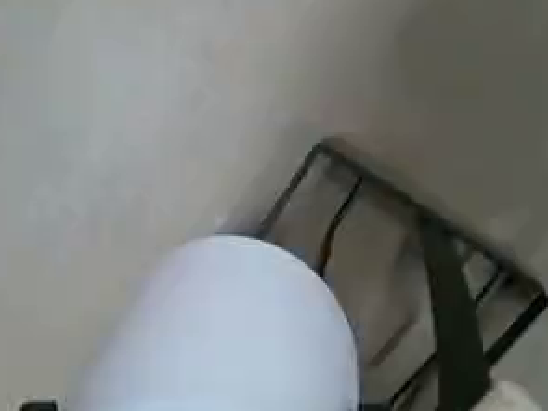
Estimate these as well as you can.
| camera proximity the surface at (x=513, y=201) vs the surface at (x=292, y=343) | the surface at (x=292, y=343) |
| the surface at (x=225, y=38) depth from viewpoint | 33 cm |
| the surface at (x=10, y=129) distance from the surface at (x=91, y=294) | 10 cm |
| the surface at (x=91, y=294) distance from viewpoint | 38 cm |
